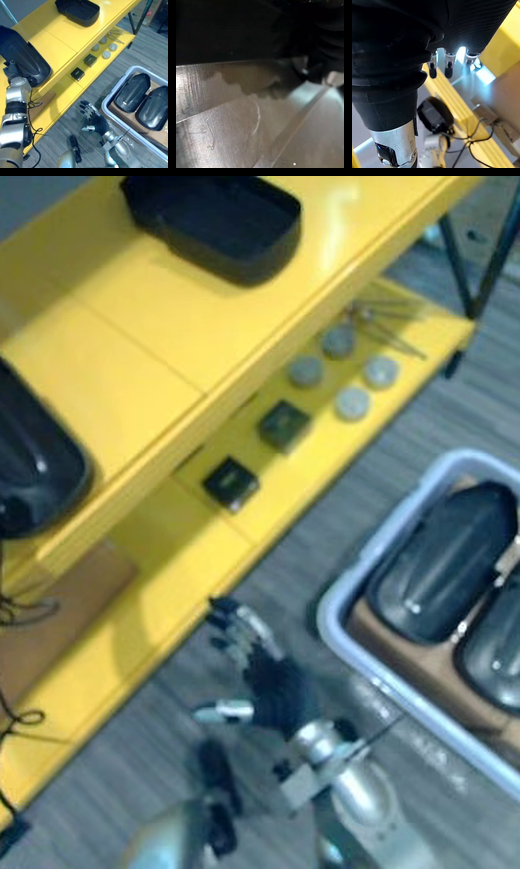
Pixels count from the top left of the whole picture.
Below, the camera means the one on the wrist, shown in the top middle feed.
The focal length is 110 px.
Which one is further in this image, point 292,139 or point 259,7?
point 292,139

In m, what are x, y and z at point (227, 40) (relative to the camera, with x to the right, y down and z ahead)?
(-0.016, -0.021, 0.053)

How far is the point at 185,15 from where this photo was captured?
36 mm

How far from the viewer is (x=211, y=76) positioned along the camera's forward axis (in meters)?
0.06

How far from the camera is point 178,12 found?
0.04 m

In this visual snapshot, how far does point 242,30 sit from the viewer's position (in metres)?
0.05

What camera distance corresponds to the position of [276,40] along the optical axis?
68 millimetres

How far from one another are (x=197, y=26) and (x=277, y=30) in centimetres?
4.0

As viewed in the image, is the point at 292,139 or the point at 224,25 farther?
the point at 292,139

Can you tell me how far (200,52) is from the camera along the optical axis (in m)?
0.05

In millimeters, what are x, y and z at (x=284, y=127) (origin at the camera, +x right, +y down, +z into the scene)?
(19, 33, 78)

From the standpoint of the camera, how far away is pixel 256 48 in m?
0.07

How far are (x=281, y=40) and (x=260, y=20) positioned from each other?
2.3cm

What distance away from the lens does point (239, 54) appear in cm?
6.4
